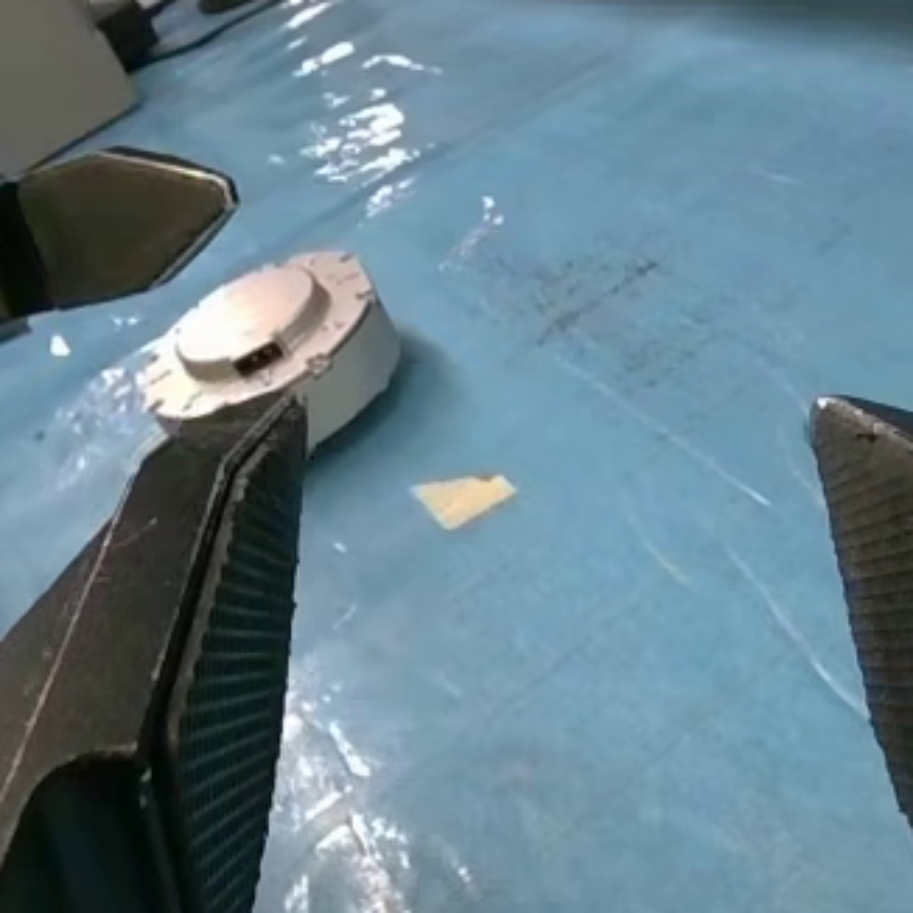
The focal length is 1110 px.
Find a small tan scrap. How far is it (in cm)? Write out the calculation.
Location: (466, 497)
Edges: (426, 509), (515, 494)
Apparent size = sqrt((515 - 426)^2 + (509 - 494)^2) = 90 px
Real size ≈ 2.7 cm
Depth = focal length * real size / apparent size = 1110 * 2.7 / 90 = 33.3 cm
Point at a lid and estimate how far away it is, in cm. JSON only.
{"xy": [273, 345], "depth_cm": 33.7}
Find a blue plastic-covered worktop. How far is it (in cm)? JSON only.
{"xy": [729, 217], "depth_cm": 38.3}
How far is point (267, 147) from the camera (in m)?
0.62
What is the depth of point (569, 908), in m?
0.21
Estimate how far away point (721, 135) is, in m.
0.43
